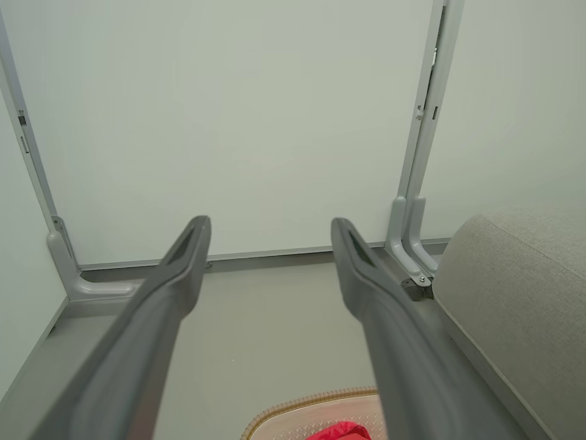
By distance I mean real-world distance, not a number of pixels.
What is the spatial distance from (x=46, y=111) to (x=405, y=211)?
0.990 meters

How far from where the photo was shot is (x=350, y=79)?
745 mm

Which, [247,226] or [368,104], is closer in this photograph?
[368,104]

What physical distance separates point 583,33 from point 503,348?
89.4 cm

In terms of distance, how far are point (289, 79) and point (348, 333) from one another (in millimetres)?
635

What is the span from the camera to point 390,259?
3.245 ft

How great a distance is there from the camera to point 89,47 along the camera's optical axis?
0.572 m

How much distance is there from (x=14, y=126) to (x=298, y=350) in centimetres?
75.8

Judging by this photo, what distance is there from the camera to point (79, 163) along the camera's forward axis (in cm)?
67.4

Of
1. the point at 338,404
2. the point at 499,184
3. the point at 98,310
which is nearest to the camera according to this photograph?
the point at 338,404

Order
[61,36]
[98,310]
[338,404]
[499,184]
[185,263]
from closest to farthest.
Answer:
1. [185,263]
2. [338,404]
3. [61,36]
4. [98,310]
5. [499,184]

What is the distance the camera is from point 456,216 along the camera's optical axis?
1.017 metres

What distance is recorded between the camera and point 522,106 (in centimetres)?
88.5

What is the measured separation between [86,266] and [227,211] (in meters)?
0.436

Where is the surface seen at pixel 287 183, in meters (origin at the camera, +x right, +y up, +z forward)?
(-0.013, 0.102, 0.831)

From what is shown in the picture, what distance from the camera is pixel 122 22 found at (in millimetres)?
568

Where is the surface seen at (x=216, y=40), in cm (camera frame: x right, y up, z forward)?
(-16.6, 39.8, 63.0)

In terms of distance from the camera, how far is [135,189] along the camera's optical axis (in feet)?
2.419

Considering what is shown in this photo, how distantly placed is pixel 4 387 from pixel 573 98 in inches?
60.82

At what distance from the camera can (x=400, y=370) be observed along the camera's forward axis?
65 millimetres

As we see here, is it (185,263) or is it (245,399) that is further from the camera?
(245,399)

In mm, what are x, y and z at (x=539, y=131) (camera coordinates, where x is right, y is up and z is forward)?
(741, 266, 938)
